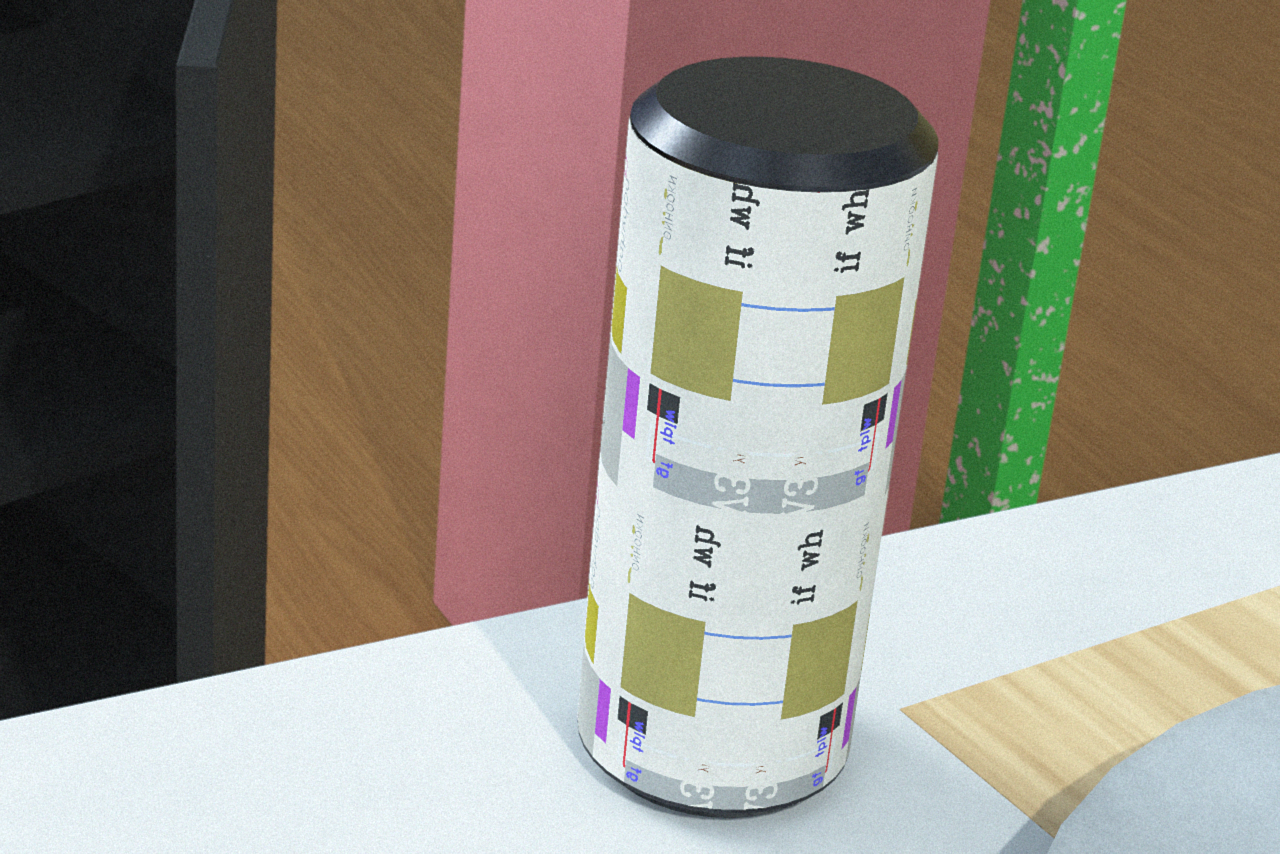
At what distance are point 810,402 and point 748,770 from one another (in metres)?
0.076

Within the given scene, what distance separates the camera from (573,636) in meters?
0.538

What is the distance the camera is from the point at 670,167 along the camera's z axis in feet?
1.410

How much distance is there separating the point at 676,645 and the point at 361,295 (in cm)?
204.4

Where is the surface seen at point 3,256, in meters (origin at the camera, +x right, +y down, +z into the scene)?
(-0.350, -0.094, 1.429)

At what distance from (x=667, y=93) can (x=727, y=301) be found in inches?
1.51

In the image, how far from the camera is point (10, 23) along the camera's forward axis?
1328 mm

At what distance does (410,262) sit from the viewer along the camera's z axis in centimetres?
256.0

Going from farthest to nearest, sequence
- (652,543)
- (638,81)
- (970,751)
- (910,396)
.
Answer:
(910,396)
(638,81)
(970,751)
(652,543)

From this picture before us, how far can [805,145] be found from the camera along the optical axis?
42.7cm

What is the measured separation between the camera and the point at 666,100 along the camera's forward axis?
0.440 metres

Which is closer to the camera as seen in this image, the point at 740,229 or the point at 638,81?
the point at 740,229

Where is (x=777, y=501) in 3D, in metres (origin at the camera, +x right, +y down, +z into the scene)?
(0.024, 0.013, 0.450)

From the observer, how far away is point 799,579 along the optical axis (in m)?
0.460

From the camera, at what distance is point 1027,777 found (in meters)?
0.506

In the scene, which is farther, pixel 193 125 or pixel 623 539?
pixel 193 125

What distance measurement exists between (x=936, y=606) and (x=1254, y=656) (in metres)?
0.068

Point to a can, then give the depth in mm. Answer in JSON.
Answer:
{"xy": [749, 427], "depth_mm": 443}
